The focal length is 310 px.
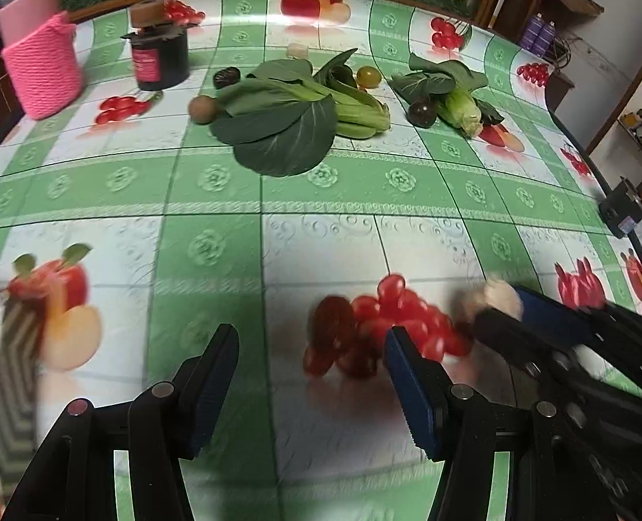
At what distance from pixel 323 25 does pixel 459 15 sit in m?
1.07

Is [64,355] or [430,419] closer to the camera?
[430,419]

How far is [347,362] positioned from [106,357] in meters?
0.12

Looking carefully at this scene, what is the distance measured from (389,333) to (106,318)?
13.7 centimetres

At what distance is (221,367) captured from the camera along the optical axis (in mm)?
94

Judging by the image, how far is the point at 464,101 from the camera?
0.802 ft

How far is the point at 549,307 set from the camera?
4.90 inches

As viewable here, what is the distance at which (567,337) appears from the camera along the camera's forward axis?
116mm

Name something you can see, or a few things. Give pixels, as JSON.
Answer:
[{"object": "striped tray", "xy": [14, 381]}]

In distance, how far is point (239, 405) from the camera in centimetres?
12.1

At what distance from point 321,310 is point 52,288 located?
0.516 feet

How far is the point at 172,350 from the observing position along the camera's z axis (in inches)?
5.02

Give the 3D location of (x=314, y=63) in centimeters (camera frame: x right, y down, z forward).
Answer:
(-0.6, -22.2, 29.5)

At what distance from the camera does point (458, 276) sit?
175mm

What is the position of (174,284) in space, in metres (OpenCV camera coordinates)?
(-0.075, 0.012, 0.144)

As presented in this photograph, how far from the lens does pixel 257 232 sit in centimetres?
16.8

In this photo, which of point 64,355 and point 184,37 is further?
point 184,37

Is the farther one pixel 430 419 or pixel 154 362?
pixel 154 362
